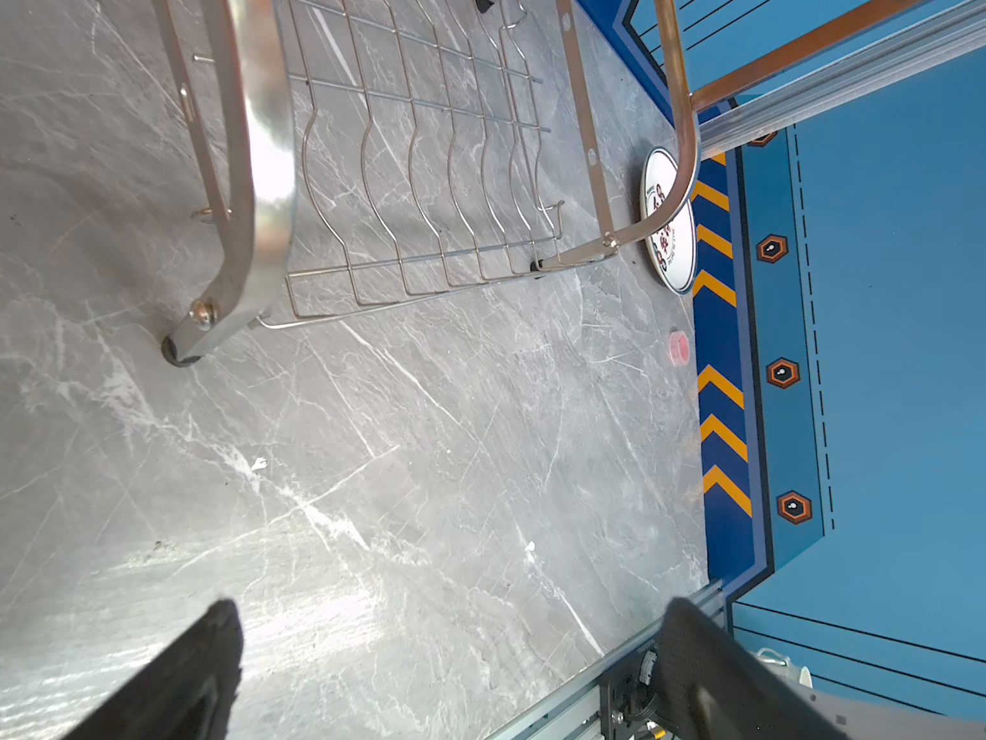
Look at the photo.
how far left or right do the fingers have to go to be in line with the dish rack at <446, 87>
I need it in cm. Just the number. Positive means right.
-0.1

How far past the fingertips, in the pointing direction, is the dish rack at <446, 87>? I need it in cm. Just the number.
34.9

